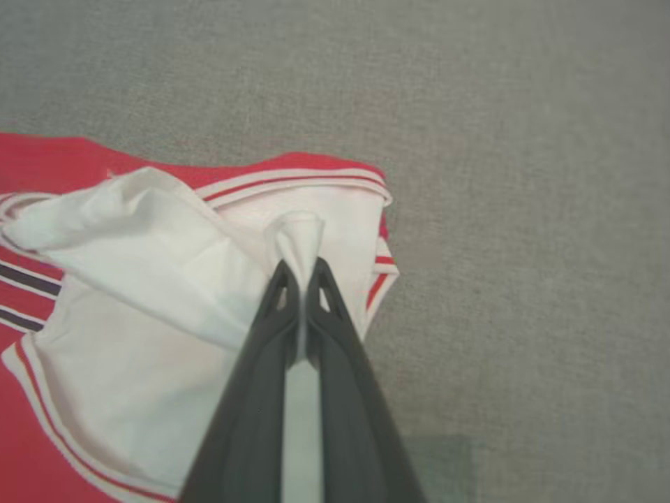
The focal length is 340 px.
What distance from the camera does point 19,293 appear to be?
145 millimetres

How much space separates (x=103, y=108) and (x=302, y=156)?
11.3 centimetres

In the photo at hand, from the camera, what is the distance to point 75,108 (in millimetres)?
173

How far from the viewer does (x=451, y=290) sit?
6.76 inches

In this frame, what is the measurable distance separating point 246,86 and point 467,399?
19.7 centimetres

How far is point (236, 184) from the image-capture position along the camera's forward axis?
164 mm

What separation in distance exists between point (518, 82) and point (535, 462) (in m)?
0.208

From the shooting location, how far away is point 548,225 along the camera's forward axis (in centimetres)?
18.8

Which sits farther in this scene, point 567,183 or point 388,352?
point 567,183

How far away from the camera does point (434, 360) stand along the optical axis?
163 mm

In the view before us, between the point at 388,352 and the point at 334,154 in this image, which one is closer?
the point at 388,352

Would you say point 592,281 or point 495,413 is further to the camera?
point 592,281

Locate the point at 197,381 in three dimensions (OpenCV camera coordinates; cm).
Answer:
(-5.7, 5.4, 13.8)

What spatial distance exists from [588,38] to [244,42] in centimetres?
23.4

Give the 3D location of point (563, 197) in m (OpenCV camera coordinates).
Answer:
(0.124, -0.030, 0.194)

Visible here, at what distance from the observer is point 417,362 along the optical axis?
0.162 metres

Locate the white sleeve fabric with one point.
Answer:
[296, 230]

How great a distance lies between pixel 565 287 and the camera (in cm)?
18.0
